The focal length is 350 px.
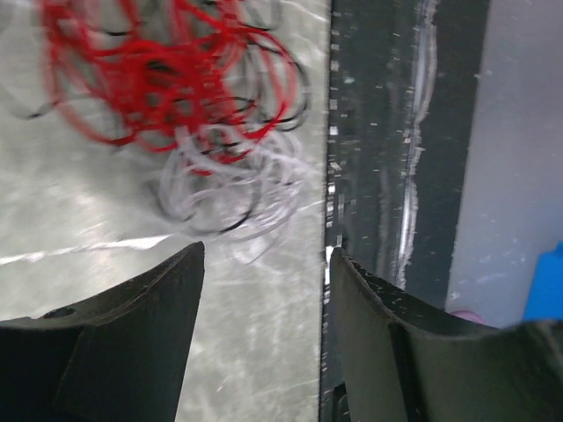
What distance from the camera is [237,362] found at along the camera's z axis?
0.815 ft

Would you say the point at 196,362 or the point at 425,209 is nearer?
the point at 196,362

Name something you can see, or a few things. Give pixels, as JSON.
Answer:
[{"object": "cables", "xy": [176, 98]}]

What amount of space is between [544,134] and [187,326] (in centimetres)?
32.0

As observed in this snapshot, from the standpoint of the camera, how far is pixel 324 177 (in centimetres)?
22.7

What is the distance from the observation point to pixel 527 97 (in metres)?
0.267

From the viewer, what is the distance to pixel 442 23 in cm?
21.9

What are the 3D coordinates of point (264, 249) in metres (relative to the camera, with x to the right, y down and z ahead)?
(-0.011, 0.024, 0.228)

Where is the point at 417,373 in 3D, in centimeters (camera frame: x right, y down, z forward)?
(2.3, 2.6, 5.6)

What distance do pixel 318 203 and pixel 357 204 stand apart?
0.098 ft

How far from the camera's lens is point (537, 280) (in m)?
0.334

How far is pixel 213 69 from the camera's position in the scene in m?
0.179

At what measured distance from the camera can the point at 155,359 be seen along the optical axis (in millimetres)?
94

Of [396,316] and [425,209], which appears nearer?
[396,316]

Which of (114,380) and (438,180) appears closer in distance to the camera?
(114,380)

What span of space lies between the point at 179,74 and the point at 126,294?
0.410 feet

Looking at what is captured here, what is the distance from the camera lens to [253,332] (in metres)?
0.245

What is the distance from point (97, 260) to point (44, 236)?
1.13 inches
